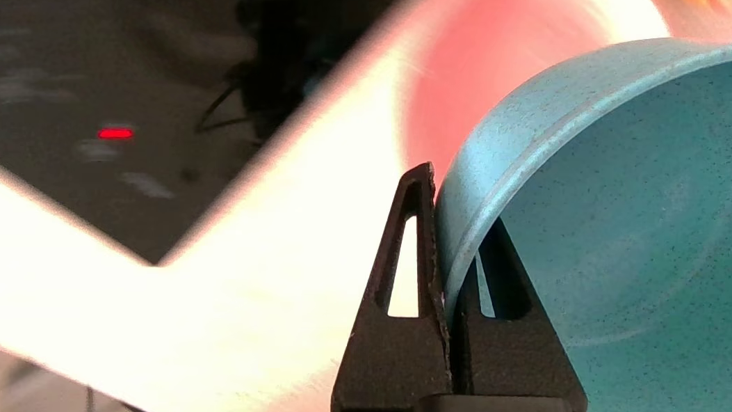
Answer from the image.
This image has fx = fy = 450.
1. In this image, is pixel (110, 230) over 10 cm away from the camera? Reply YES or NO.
YES
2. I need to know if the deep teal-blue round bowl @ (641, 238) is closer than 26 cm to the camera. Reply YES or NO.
YES
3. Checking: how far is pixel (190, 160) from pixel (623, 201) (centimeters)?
24
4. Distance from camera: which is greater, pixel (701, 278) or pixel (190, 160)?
pixel (190, 160)
